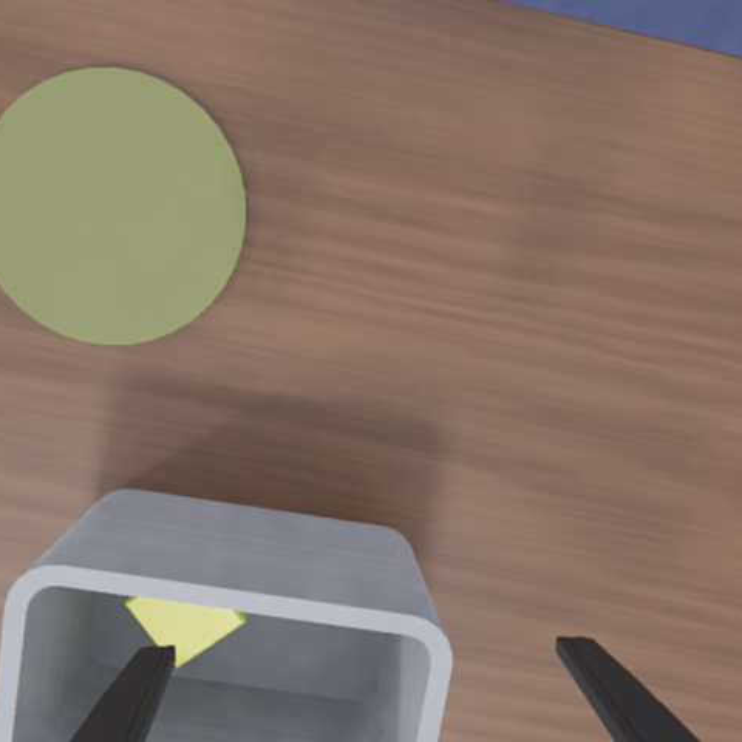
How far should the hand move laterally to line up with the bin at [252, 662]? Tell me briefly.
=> Should be 3.9 centimetres to the left.
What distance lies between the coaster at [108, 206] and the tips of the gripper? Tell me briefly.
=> 18.3 centimetres from the fingertips.
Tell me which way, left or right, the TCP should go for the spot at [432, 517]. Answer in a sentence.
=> Pretty sure it's right.
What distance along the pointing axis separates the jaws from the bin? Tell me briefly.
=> Looks like 11.0 centimetres.
